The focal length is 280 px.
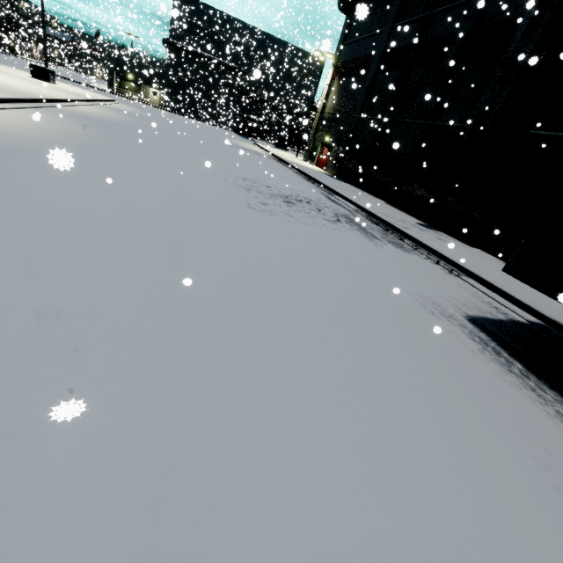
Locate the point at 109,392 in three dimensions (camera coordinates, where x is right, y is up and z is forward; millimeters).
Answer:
(-1413, -914, 2312)

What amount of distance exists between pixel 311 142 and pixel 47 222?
101 feet

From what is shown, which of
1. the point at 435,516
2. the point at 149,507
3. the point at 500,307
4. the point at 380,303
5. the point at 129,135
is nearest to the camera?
the point at 149,507

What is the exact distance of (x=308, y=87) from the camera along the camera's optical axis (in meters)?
50.8

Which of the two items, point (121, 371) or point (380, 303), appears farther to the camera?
point (380, 303)

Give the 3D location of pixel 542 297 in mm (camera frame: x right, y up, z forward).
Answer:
(7724, -482, 8336)

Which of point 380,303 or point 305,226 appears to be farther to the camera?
point 305,226

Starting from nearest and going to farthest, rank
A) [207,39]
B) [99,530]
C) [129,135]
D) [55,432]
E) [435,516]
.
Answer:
[99,530], [55,432], [435,516], [129,135], [207,39]

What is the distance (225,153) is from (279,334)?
18.3 meters

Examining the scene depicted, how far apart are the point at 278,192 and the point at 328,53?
23983mm

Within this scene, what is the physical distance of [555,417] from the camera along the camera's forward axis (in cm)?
380

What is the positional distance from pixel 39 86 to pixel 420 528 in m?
28.5

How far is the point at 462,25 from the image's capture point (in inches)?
589

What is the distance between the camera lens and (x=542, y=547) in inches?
88.2

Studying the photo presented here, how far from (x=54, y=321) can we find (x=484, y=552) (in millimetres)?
4112

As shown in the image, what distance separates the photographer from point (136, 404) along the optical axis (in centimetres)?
230

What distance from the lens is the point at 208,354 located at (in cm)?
297

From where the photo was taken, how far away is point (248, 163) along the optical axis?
18.0 meters

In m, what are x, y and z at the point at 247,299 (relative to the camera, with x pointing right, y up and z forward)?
(-0.50, -0.26, 4.13)

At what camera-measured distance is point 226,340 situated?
10.6ft

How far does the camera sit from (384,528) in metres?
2.03

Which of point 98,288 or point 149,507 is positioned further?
point 98,288

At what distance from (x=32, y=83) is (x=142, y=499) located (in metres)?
28.8
